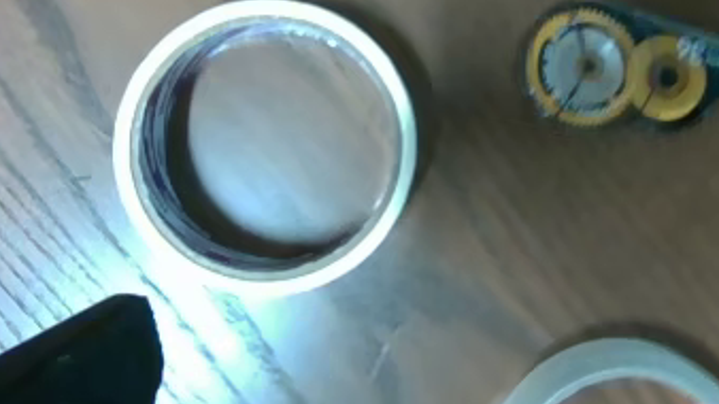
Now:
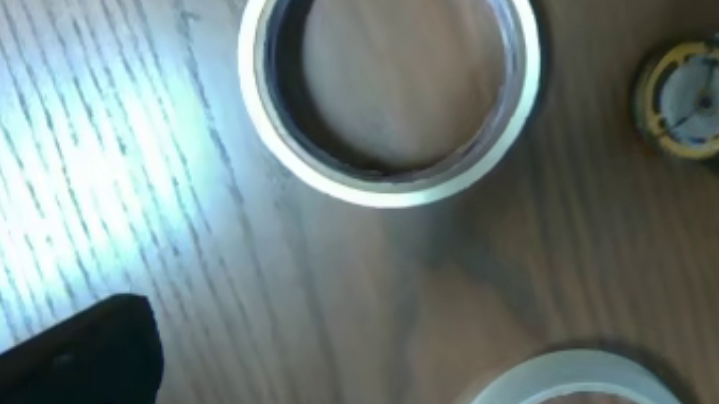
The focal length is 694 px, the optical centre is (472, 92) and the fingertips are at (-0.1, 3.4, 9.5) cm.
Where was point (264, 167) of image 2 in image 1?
[203, 291]
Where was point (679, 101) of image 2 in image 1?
[563, 75]
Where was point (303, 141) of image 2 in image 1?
[223, 254]
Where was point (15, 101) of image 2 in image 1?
out of view
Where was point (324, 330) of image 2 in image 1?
out of view
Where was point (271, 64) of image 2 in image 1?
[167, 193]
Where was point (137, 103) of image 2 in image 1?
[61, 277]
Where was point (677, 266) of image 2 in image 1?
[633, 230]
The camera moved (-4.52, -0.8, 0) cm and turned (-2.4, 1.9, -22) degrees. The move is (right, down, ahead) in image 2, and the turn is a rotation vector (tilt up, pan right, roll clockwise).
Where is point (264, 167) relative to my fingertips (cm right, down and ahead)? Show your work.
Match in image 1: (203, 291)
Lens distortion: small
With the camera's turn undone = (203, 291) rotated by (2.4, -1.9, 22) degrees = (129, 143)
Parallax in x = 129 − 264 = -135 px
Pixels from centre = 129 − 472 = -343 px
Depth = (focal length × move right − pixels from centre × move ahead) / parallax = (694 × (-4.52) − (-343) × 0) / (-135) = (-3136.88 − 0) / (-135) = -3136.88 / (-135) = 23.2 cm
Right of the camera = (x − centre x) × depth / focal length = (264 − 472) × 23.2 / 694 = -7.0 cm
Down from the camera = (y − centre y) × depth / focal length = (167 − 92) × 23.2 / 694 = 2.5 cm
Offset = (right, down, depth) − fingertips = (-7.0, 2.5, 23.2) − (-0.1, 3.4, 9.5) = (-6.9, -0.9, 13.7) cm
Is that point where the fingertips would close? no
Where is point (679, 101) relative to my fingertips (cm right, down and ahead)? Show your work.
Match in image 1: (563, 75)
Lens distortion: small
With the camera's turn undone = (563, 75) rotated by (2.4, -1.9, 22) degrees = (546, 78)
Parallax in x = 546 − 679 = -133 px
Pixels from centre = 546 − 472 = 74 px
Depth = (focal length × move right − pixels from centre × move ahead) / parallax = (694 × (-4.52) − 74 × 0) / (-133) = (-3136.88 − 0) / (-133) = -3136.88 / (-133) = 23.6 cm
Right of the camera = (x − centre x) × depth / focal length = (679 − 472) × 23.6 / 694 = 7.0 cm
Down from the camera = (y − centre y) × depth / focal length = (101 − 92) × 23.6 / 694 = 0.3 cm
Offset = (right, down, depth) − fingertips = (7.0, 0.3, 23.6) − (-0.1, 3.4, 9.5) = (7.1, -3.1, 14.1) cm
Is that point where the fingertips would close? no
